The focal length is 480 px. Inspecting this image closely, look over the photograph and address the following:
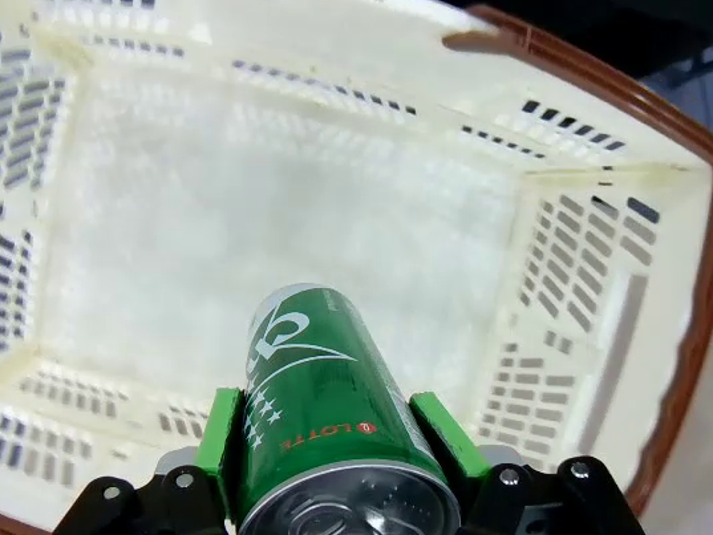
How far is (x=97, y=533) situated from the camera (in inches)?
3.01

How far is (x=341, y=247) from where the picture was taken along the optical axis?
1.171 ft

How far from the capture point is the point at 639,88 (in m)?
0.163

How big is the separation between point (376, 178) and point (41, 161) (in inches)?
9.59

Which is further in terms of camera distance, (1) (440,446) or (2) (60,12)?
(2) (60,12)

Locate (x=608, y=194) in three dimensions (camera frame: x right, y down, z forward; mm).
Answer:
(157, -46, 270)

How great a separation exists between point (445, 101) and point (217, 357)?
243 mm

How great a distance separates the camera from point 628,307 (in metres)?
0.237

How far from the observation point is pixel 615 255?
25.7cm

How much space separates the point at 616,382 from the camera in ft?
0.761

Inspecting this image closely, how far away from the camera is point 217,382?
0.353m

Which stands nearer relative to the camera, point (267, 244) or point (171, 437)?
point (171, 437)

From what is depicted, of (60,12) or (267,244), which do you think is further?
(267,244)

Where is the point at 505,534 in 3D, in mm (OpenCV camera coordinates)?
(29, 51, 80)

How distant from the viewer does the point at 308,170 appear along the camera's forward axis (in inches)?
13.58

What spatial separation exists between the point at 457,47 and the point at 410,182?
19.0 centimetres

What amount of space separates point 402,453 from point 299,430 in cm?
2.5

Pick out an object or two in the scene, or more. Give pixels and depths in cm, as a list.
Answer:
- open Shopping basket [692,259]: 19.2 cm
- green can [317,352]: 14.1 cm
